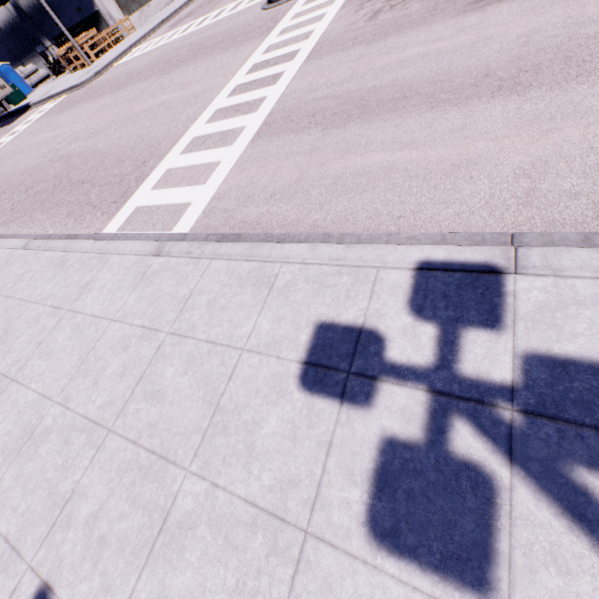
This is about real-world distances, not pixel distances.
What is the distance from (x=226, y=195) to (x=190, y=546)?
17.8 feet

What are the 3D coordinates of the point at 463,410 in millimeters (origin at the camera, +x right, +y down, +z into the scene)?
(1266, 855, 2309)

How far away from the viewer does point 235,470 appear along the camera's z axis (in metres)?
2.66

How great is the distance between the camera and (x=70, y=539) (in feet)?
9.32

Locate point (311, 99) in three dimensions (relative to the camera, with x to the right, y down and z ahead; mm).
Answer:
(275, -4699, 7043)

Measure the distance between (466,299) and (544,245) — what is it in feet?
3.57

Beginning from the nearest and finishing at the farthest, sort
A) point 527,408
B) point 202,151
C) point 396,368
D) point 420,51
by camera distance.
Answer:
point 527,408 < point 396,368 < point 420,51 < point 202,151

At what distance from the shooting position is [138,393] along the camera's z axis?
3.54 meters

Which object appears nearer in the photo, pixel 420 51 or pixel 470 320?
pixel 470 320

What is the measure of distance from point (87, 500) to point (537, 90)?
7.78 meters

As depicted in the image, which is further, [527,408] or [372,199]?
[372,199]

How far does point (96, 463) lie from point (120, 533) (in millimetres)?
827

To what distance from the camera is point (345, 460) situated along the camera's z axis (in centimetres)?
240

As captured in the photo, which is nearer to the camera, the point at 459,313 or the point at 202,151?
the point at 459,313

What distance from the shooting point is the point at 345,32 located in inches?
346

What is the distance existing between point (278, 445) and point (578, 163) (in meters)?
4.58

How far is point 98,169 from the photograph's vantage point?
9.75 m

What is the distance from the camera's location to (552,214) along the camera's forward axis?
3.25 meters

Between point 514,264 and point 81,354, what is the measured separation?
5.49 m

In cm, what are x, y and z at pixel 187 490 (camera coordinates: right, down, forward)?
(-101, 173, 271)

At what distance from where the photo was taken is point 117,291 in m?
4.91

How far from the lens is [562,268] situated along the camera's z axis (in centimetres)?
262

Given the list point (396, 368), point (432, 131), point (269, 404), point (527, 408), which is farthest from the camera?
point (432, 131)
